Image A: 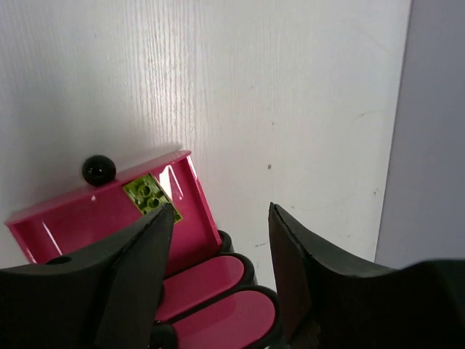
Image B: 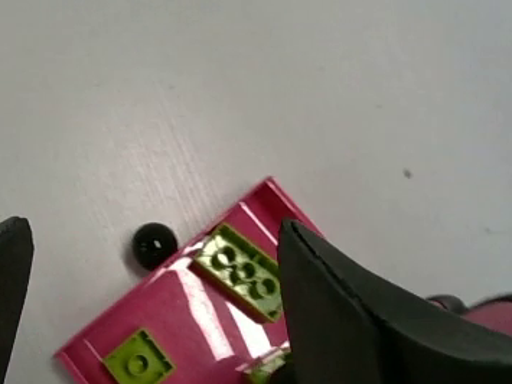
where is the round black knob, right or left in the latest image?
left
